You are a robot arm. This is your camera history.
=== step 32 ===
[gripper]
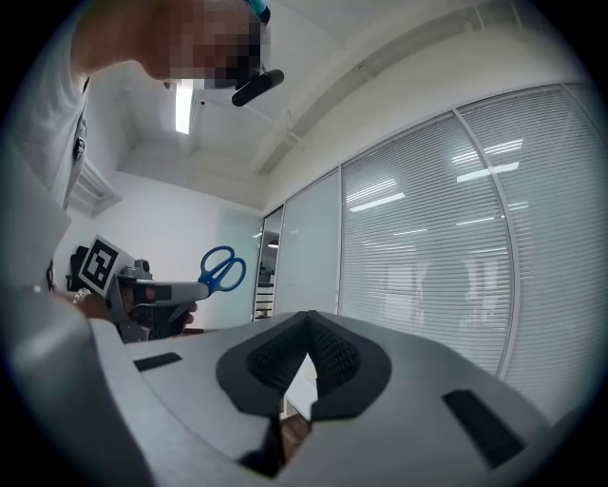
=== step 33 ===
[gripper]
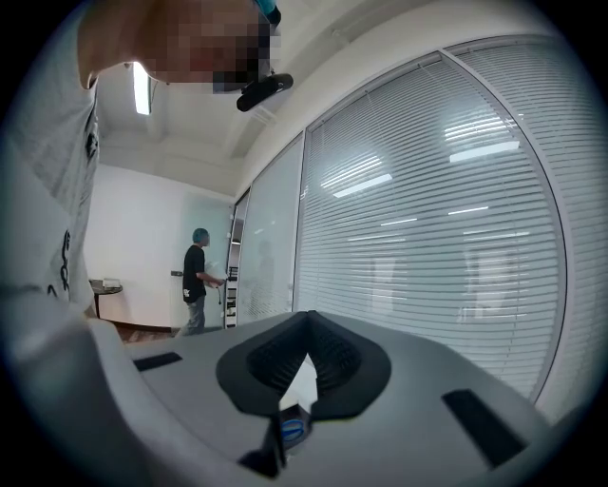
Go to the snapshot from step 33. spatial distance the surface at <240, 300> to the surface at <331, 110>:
6.2 ft
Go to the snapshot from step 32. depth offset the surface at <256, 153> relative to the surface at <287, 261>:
2.2 ft
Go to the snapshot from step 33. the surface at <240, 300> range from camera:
4.6 ft
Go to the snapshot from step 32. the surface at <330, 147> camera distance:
4.9 ft
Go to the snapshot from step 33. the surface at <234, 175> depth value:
8.0 ft
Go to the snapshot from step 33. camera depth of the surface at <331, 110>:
2.6 ft
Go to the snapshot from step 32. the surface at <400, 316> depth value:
2.3 ft
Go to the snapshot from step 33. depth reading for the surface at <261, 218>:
4.2 ft
